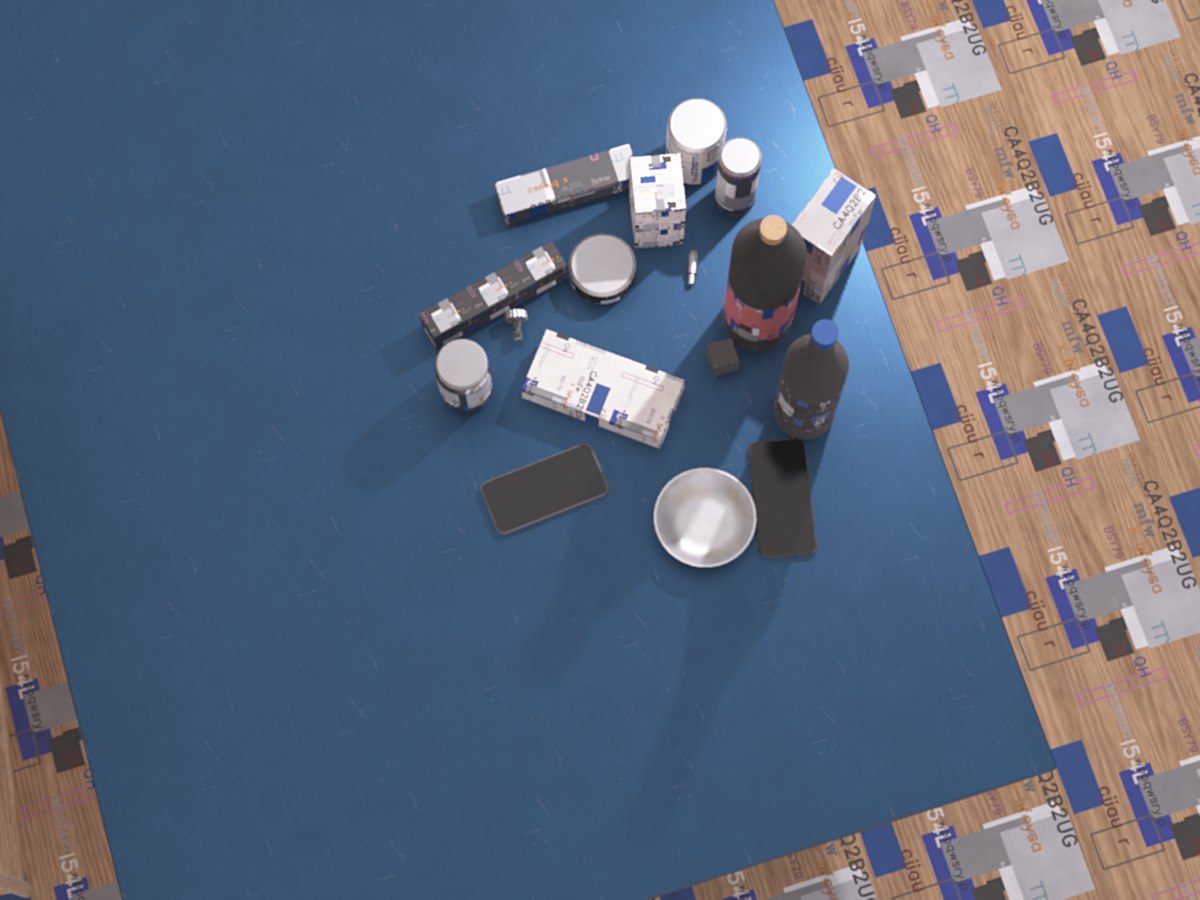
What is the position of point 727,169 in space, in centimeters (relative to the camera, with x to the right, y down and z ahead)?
(15.7, -34.5, 279.0)

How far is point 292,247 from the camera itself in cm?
290.8

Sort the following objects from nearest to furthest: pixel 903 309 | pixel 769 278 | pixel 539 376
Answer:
pixel 769 278, pixel 539 376, pixel 903 309

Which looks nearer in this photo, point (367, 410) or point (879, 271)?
point (367, 410)

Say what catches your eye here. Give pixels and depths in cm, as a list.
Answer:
- phone (782,498): 280.2 cm
- box (494,295): 283.9 cm

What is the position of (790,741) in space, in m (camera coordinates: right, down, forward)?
(0.229, 0.351, 2.727)

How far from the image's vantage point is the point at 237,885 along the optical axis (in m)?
2.684

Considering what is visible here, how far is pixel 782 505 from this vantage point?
9.185 ft

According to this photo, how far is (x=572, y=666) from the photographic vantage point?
2.754 metres

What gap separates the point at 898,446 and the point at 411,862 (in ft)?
2.579

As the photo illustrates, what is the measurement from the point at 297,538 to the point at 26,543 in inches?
32.34

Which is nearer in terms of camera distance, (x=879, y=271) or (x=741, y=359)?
(x=741, y=359)

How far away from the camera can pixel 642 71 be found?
297.2 cm

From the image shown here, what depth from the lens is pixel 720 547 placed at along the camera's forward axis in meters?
2.788

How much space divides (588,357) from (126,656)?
67.4 centimetres

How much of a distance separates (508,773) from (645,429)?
0.452m

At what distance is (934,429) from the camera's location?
349.1 centimetres

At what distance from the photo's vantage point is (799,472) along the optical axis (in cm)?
281.1
